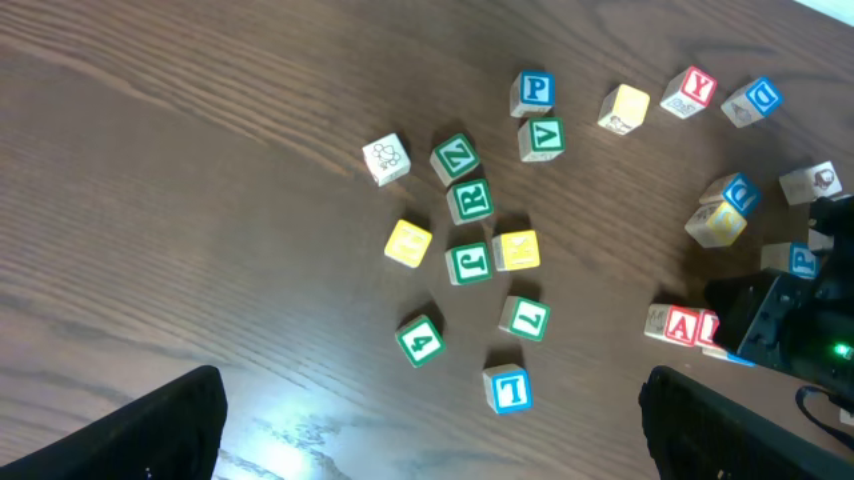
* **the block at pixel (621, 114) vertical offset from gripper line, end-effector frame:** up: 4 mm
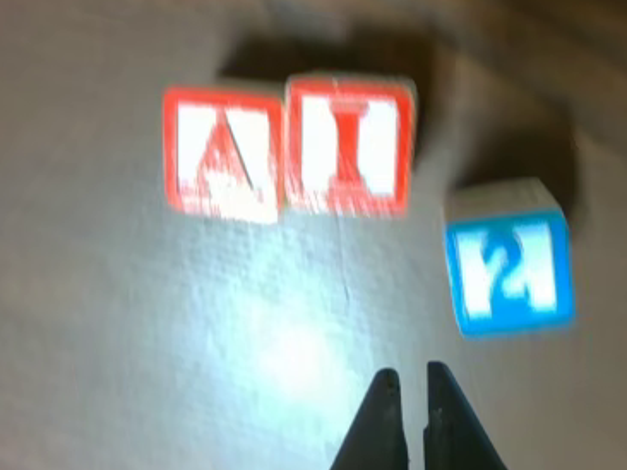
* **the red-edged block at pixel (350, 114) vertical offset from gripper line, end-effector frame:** up: 37 mm
